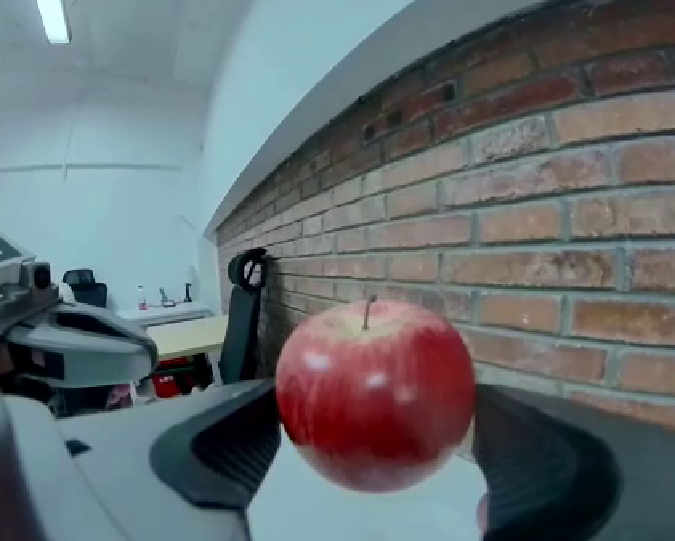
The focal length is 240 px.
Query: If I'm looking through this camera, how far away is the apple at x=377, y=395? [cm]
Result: 5.9
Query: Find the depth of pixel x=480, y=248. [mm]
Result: 300
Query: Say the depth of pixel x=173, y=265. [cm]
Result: 215.0
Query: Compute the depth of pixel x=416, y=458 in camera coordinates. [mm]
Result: 59
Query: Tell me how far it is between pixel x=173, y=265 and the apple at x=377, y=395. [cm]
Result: 261.2
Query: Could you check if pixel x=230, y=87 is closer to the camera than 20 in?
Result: No.
